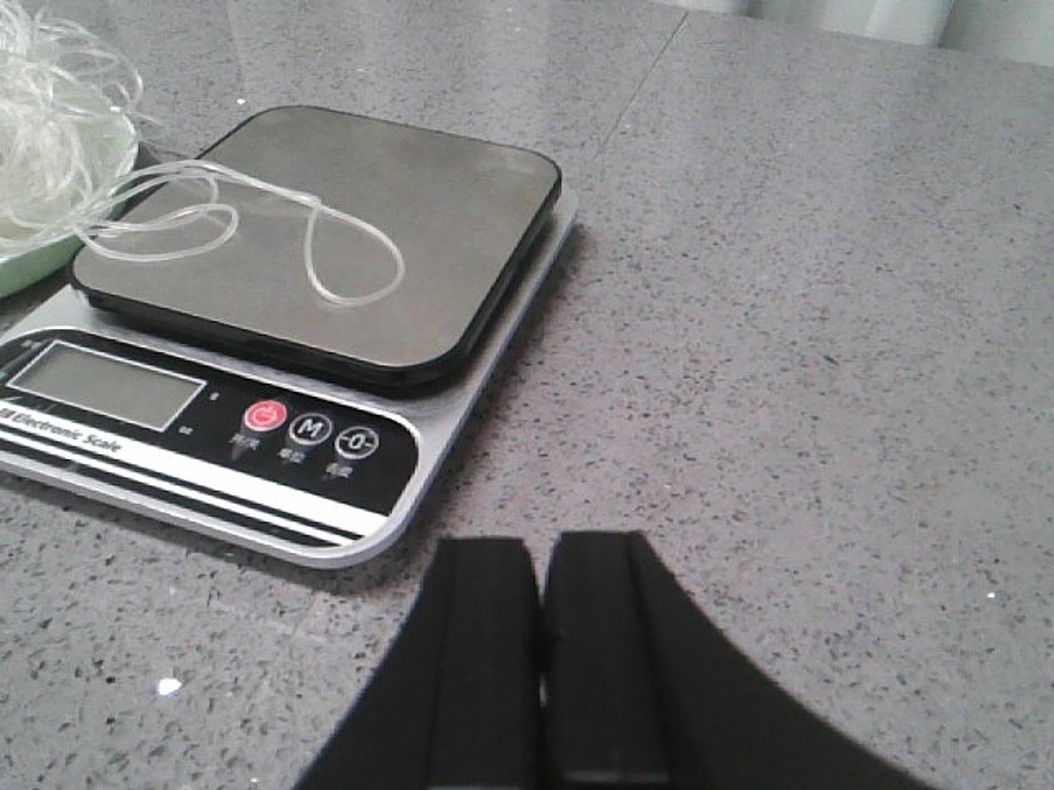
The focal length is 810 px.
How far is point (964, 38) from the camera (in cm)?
56.4
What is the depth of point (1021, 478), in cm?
26.5
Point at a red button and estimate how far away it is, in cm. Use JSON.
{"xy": [261, 420], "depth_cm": 23.7}
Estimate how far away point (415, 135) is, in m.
0.34
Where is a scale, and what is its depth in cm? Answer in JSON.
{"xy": [298, 329], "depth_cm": 24.7}
